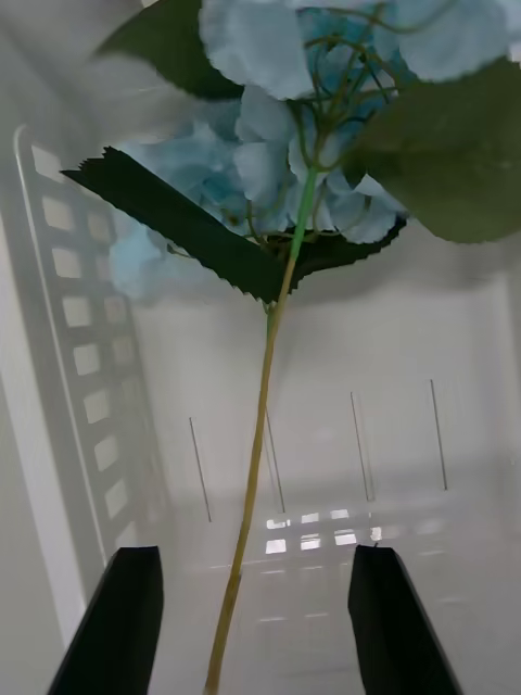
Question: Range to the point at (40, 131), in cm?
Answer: Somewhere near 21.5cm.

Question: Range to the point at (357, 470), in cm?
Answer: Somewhere near 28.2cm.

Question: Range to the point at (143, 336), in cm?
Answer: Somewhere near 28.4cm.

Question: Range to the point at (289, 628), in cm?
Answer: Somewhere near 23.0cm.

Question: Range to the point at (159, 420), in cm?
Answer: Somewhere near 28.9cm.

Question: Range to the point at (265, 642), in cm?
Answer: Somewhere near 22.3cm.

